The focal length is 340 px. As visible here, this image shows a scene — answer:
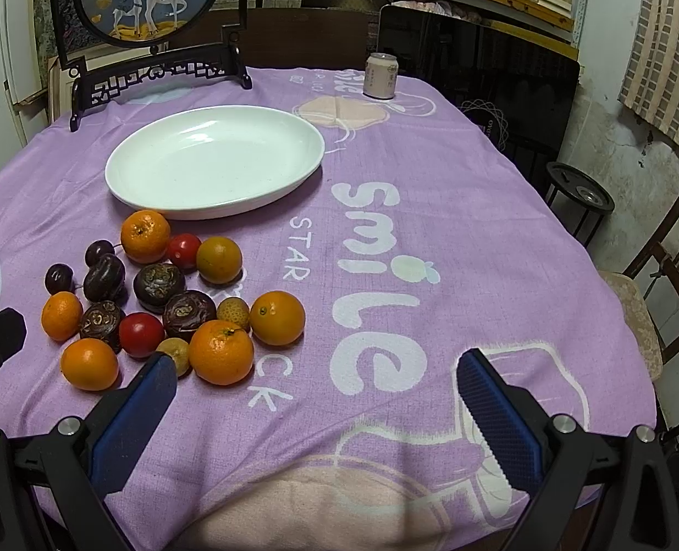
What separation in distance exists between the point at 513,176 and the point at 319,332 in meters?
0.364

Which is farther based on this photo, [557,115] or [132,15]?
[557,115]

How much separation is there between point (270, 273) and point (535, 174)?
1.638m

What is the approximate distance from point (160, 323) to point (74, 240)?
0.560ft

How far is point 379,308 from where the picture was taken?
257mm

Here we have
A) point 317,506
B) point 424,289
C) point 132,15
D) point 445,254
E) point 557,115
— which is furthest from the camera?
point 557,115

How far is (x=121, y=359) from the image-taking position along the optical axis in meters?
0.197

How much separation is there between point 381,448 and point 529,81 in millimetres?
1576

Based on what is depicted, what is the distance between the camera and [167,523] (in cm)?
12.7

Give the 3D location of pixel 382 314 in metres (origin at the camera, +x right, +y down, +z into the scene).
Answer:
(0.033, 0.029, 0.253)

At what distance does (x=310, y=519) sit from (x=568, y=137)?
1841 mm

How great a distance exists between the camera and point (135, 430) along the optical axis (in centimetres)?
7.4

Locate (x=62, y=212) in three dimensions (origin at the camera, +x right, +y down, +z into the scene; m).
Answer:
(-0.312, -0.067, 0.283)

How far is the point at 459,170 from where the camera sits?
41.5 cm

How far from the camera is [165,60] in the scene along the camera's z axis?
1.744 ft

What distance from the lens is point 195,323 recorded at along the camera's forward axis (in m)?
0.209

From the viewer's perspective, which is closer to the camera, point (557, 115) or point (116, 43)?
point (116, 43)

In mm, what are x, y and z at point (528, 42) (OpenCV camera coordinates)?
(825, -967, 1012)

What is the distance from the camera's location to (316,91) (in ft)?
1.984

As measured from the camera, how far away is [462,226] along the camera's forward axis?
1.102ft

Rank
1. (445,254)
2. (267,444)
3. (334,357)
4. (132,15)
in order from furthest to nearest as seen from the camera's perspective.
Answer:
(132,15), (445,254), (334,357), (267,444)

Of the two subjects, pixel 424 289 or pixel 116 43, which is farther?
pixel 116 43

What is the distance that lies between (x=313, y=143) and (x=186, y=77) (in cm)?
45.6
